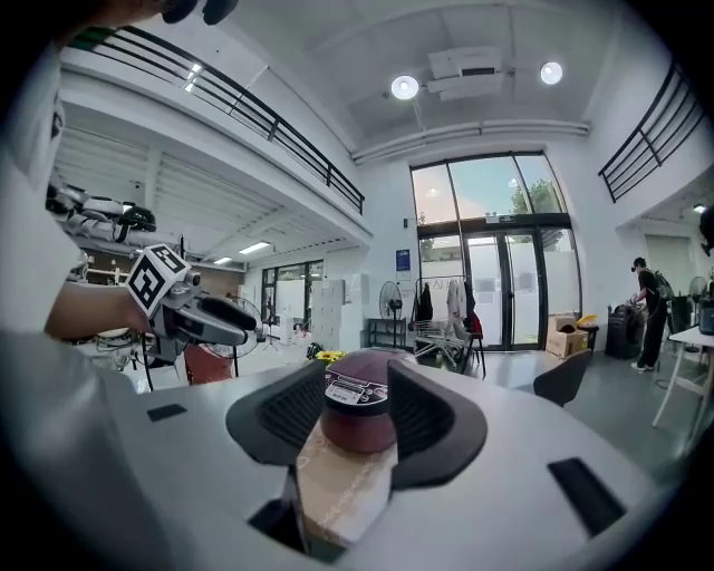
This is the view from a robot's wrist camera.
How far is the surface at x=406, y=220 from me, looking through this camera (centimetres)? 353.9
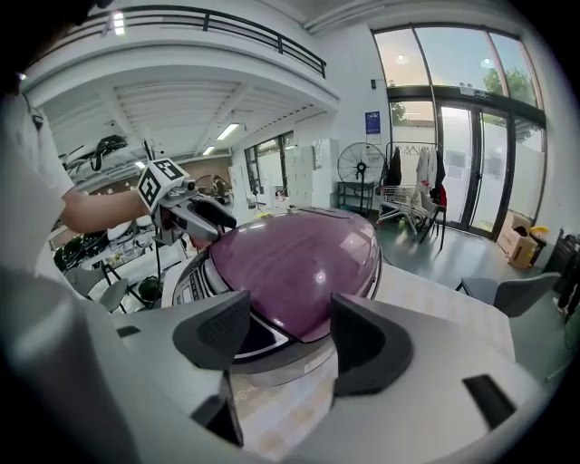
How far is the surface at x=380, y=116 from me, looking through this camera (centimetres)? 191.8
